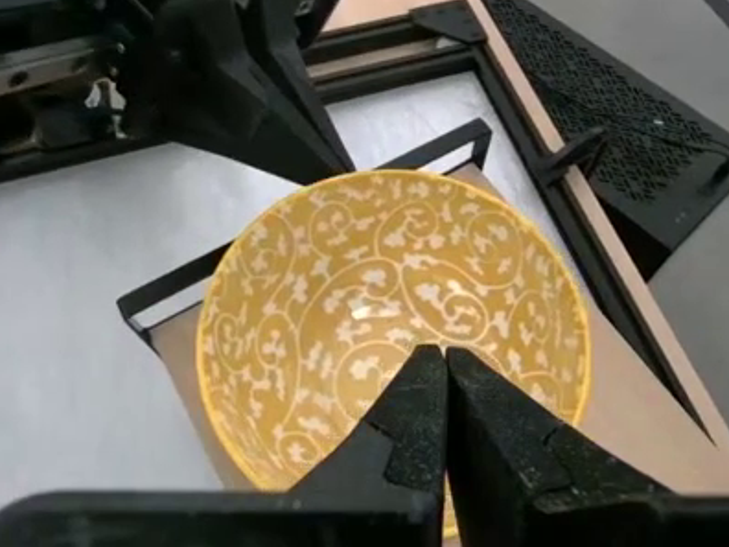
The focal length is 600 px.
[request] Let me know whether the point at x=405, y=428 is farther from the camera than 5 cm.
[reply] yep
[request] For this image, determine the depth of the point at x=278, y=288.
[reply] 22.4 cm
[request] delta depth the point at x=24, y=328 vs the point at x=242, y=122?
[reply] 24.2 cm
[request] Need depth of the point at x=499, y=2 from the camera.
[reply] 103.5 cm
[request] How much farther off is the point at x=602, y=205 than the point at x=472, y=196?
[reply] 63.2 cm
